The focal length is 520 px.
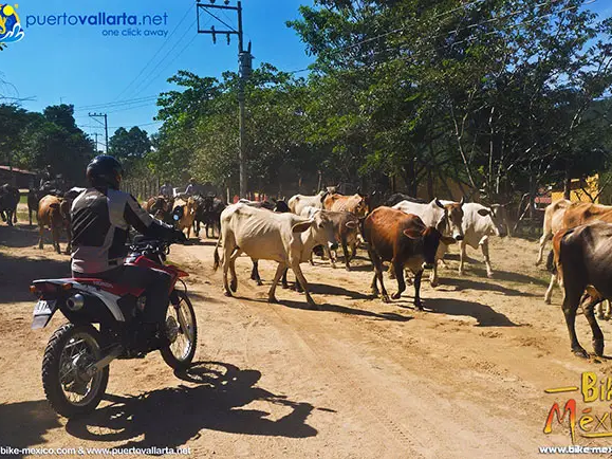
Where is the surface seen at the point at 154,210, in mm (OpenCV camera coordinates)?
(-5579, -684, 19233)

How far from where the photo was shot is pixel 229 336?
707 cm

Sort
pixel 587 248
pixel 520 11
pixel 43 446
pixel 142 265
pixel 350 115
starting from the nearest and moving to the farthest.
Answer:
pixel 43 446
pixel 142 265
pixel 587 248
pixel 520 11
pixel 350 115

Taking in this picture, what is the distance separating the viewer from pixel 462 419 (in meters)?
4.52

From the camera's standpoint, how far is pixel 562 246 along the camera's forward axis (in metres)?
6.51

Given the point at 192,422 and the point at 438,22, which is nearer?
the point at 192,422

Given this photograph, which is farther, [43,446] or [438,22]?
[438,22]

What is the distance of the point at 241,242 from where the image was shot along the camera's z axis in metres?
9.85

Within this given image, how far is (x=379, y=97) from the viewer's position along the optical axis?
65.0 ft

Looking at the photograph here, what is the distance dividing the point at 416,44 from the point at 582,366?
16417mm

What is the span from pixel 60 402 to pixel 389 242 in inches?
265

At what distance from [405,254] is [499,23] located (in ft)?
42.0

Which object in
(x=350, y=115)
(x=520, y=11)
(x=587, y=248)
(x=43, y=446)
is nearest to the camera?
(x=43, y=446)

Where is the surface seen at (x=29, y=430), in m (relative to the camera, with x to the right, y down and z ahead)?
(-2.23, 1.62, 4.21)

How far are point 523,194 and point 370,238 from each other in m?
15.3

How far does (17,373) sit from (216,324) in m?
2.79

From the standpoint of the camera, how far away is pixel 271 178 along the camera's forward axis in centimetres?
3228

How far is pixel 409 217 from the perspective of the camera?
9888mm

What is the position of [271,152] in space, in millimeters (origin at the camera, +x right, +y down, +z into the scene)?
(-2040, -4491, 30420)

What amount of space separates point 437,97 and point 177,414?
17.1 m

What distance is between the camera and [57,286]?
14.3 feet

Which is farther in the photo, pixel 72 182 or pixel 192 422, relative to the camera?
pixel 72 182

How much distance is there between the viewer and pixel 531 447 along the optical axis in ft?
13.1
